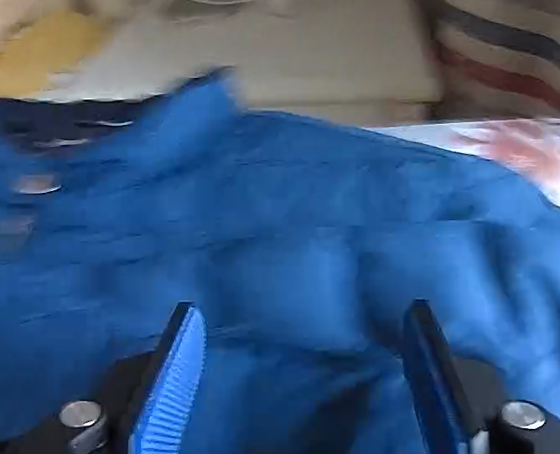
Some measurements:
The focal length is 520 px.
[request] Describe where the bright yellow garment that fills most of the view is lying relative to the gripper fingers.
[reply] The garment is blue, not yellow; it's behind and between the fingers.
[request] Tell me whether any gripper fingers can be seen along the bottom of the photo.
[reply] Yes, two gripper fingers are visible there.
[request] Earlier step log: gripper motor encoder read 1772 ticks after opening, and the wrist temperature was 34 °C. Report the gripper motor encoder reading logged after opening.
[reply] 1772 ticks
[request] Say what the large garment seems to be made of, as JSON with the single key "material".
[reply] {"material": "fabric"}
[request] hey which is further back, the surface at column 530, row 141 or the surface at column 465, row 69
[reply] surface at column 465, row 69
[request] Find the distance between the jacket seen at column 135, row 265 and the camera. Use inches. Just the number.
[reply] 7.6
